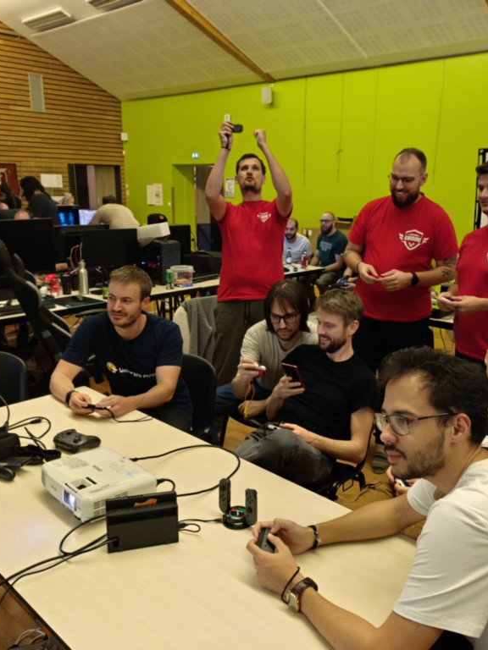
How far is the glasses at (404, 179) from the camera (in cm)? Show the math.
Endpoints: (389, 176), (415, 181)
Physical size ≈ 13.1 cm
Size in the image = √((415 - 389)² + (181 - 176)²) = 26 px
Focal length ≈ 580 px
Depth = focal length · physical size / size in the image = 580 · 13.1 / 26 = 292.2 cm
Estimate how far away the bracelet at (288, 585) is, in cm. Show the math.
Endpoints: (297, 566), (283, 602)
Physical size ≈ 8.8 cm
Size in the image = √((297 - 283)² + (602 - 566)²) = 39 px
Depth = focal length · physical size / size in the image = 580 · 8.8 / 39 = 130.9 cm
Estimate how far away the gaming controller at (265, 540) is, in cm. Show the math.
Endpoints: (263, 527), (270, 552)
Physical size ≈ 6.4 cm
Size in the image = √((270 - 263)² + (552 - 527)²) = 26 px
Depth = focal length · physical size / size in the image = 580 · 6.4 / 26 = 142.8 cm
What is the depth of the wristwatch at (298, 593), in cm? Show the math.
Endpoints: (312, 579), (289, 607)
Physical size ≈ 7.9 cm
Size in the image = √((312 - 289)² + (607 - 579)²) = 36 px
Depth = focal length · physical size / size in the image = 580 · 7.9 / 36 = 127.3 cm
